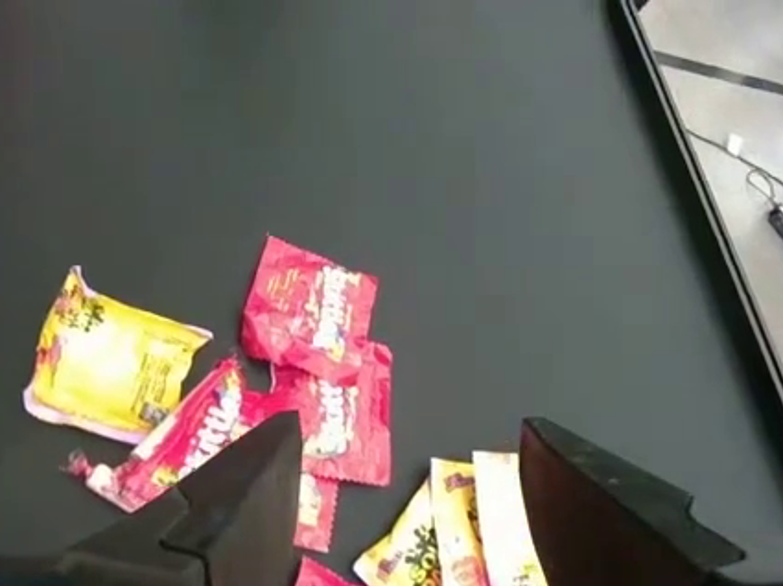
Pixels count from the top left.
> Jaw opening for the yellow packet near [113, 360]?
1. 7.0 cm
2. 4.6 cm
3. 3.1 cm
1
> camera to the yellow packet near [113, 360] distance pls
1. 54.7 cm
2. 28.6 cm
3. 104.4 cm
2
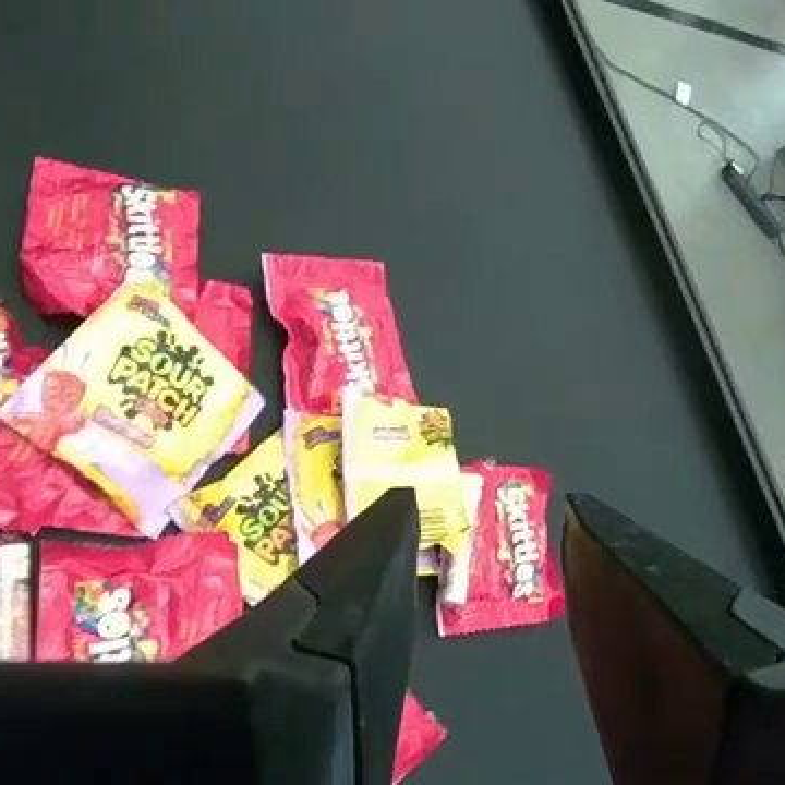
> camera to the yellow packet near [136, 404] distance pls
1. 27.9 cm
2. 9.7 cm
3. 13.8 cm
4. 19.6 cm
1
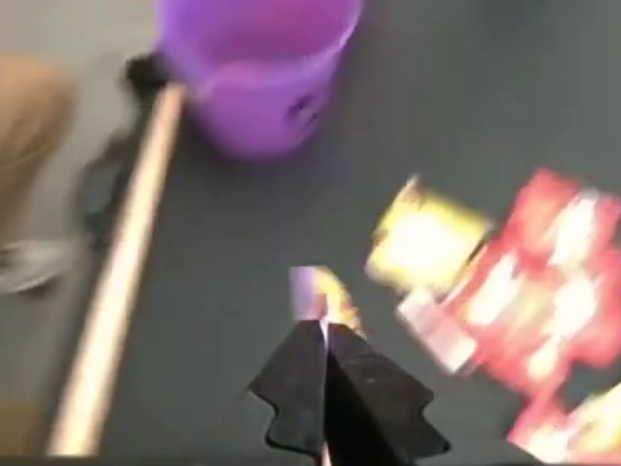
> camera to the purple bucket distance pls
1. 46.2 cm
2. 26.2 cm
1
